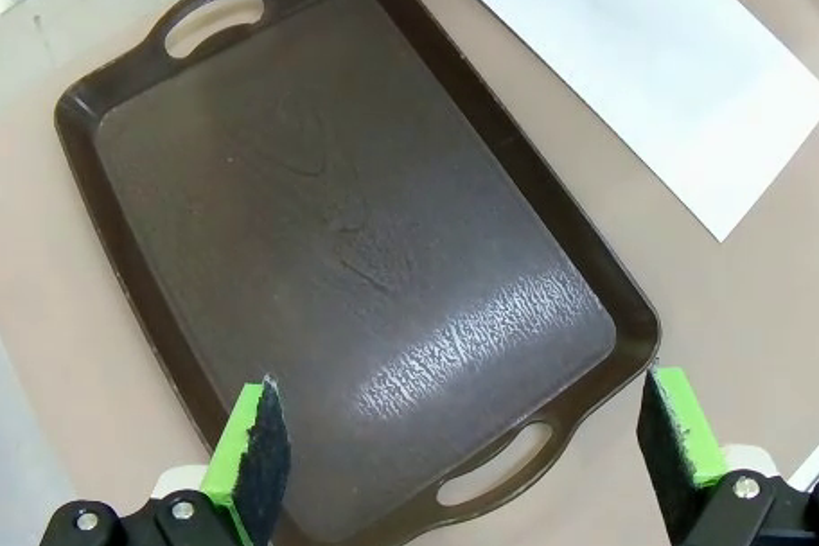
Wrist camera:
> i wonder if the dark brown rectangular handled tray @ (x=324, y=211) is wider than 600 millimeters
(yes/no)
no
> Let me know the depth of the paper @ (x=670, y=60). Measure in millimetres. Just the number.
528
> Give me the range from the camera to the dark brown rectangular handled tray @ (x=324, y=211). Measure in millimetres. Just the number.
440
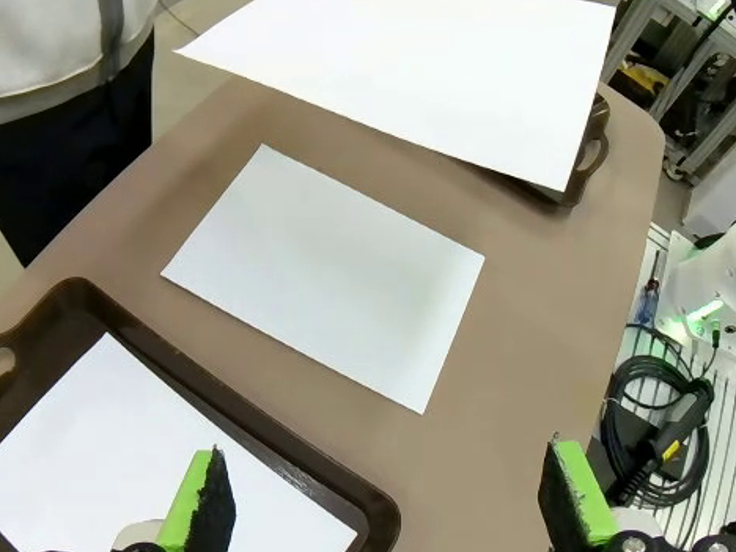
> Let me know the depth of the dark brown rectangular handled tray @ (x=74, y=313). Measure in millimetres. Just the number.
499
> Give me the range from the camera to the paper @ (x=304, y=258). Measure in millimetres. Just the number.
598
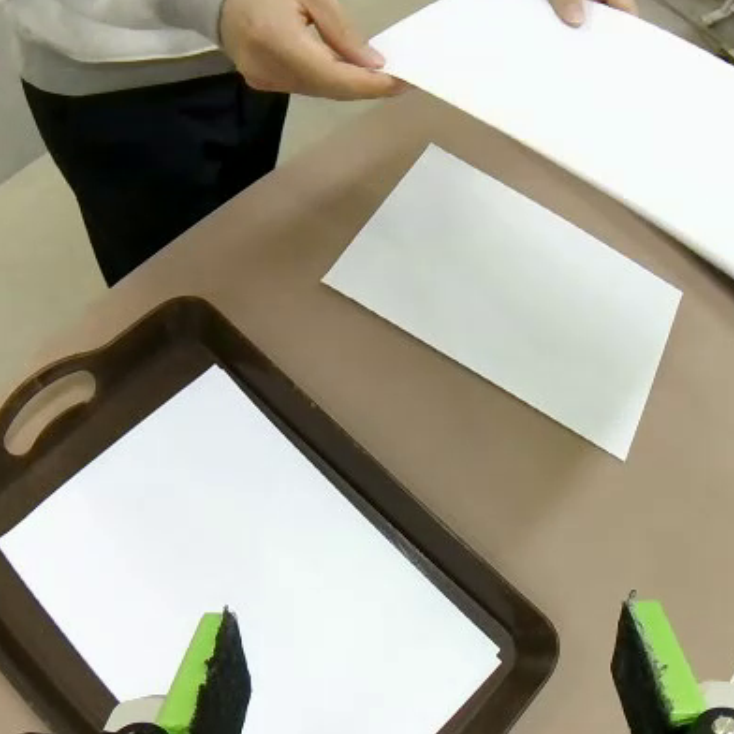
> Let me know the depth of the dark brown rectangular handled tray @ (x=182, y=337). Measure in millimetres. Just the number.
496
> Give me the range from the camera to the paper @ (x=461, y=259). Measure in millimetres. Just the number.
596
